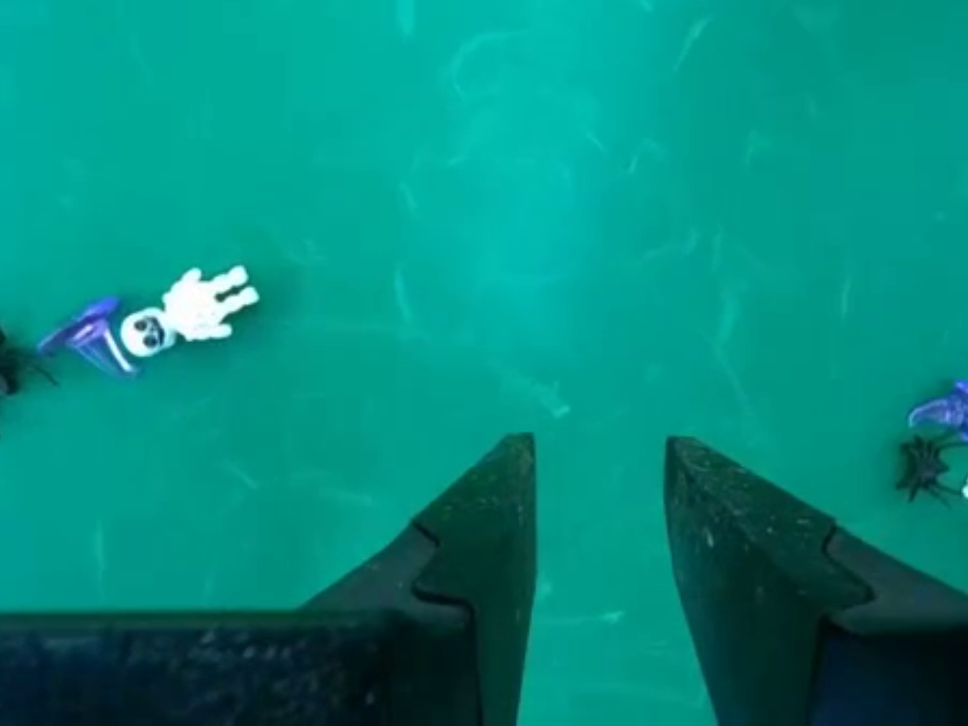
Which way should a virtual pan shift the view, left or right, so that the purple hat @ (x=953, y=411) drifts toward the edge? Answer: left
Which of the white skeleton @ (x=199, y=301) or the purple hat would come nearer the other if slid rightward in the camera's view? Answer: the white skeleton
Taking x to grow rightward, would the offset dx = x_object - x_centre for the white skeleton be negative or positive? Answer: negative
